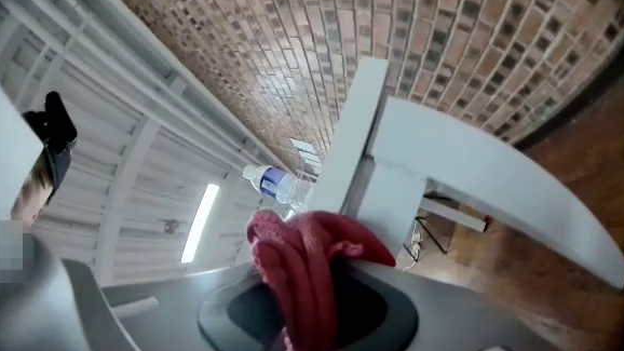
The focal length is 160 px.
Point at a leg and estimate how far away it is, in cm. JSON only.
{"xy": [353, 136], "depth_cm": 10.8}
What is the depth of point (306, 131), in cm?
141.3
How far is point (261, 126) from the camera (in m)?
1.775
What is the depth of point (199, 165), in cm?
216.9
